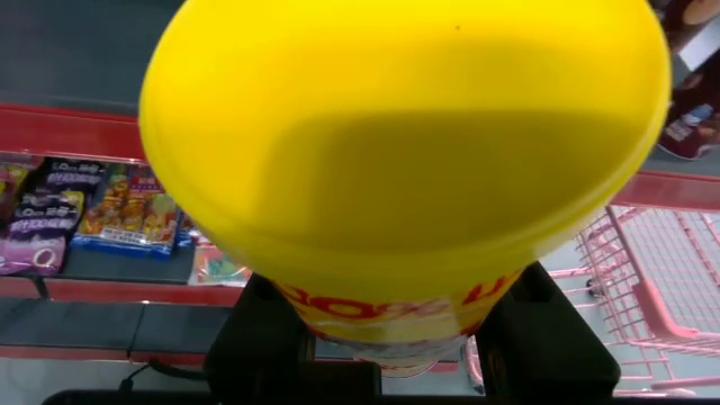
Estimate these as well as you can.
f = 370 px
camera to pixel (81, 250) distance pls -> 62.3 centimeters
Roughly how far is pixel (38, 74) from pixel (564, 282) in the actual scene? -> 138.8 centimeters
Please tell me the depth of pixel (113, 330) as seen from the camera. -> 93.8 centimeters
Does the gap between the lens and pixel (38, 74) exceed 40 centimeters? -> no
